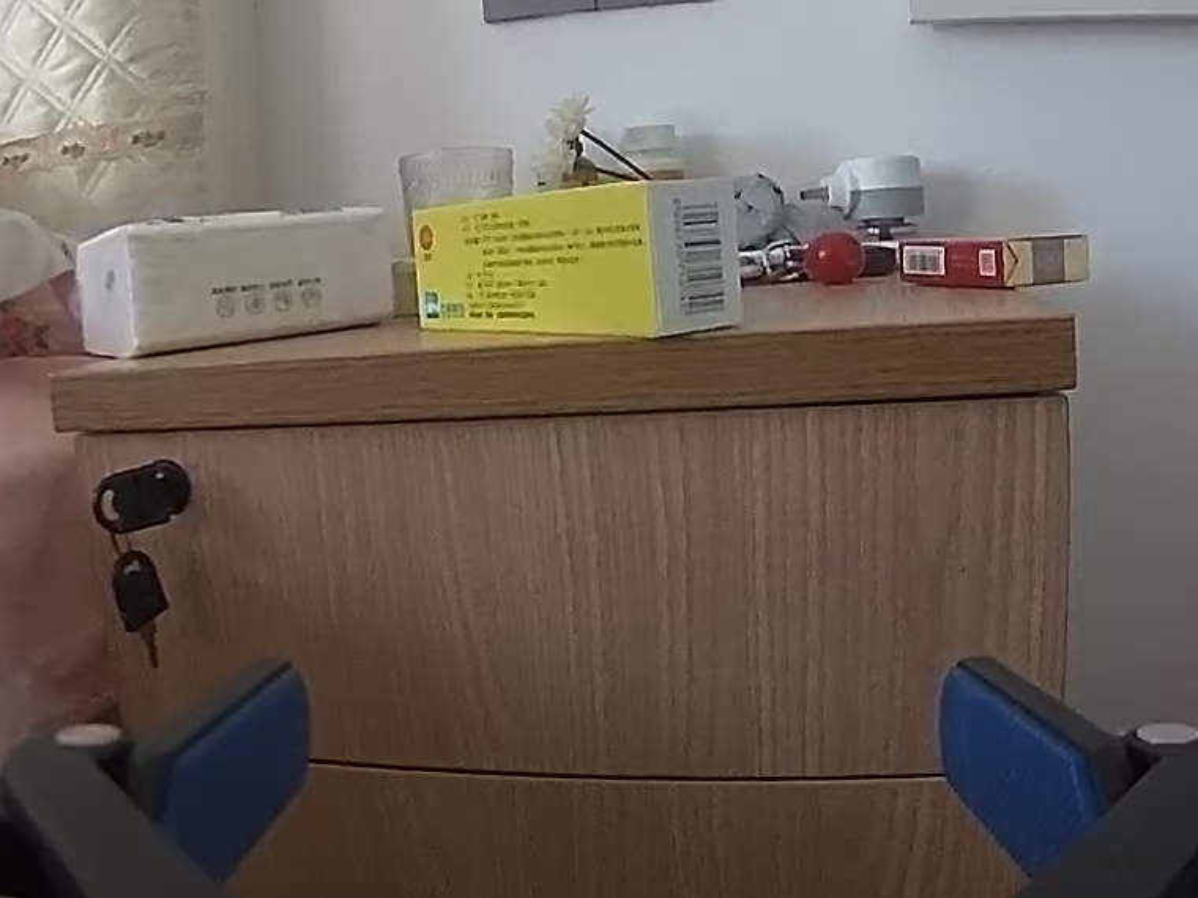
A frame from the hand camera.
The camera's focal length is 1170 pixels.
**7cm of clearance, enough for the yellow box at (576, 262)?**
Yes

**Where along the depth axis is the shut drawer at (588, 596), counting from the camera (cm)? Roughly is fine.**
42cm

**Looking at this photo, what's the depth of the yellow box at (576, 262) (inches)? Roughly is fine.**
16in

